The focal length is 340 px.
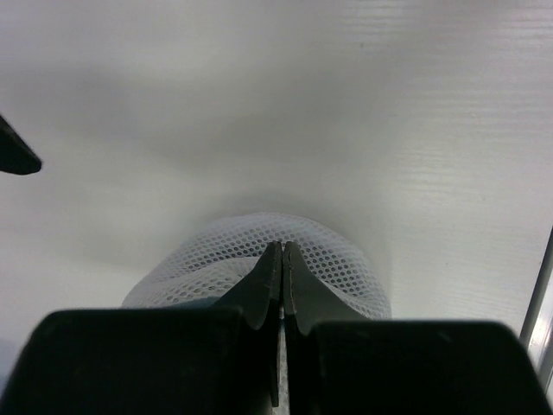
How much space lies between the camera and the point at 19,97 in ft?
0.974

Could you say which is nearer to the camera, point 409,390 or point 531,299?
point 409,390

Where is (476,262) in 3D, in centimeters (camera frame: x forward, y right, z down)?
(22.9, 13.4, 3.7)

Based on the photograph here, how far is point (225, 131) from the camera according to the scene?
25.2 cm

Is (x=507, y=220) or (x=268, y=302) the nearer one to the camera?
(x=268, y=302)

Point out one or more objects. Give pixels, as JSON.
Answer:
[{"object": "mesh", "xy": [337, 259]}]

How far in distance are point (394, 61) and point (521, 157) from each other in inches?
3.85

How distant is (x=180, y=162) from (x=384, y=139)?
156 mm

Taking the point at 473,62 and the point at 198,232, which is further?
the point at 198,232

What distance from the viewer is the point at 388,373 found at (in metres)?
0.030

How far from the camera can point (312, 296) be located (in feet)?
0.284

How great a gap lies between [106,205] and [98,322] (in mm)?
302

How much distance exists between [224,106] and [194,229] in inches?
4.07

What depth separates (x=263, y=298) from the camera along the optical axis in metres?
0.085

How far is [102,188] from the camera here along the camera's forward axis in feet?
0.979

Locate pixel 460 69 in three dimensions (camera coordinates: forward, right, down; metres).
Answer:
(0.201, 0.108, -0.083)

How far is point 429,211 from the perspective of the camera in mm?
228

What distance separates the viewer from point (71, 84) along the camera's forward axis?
0.913 ft
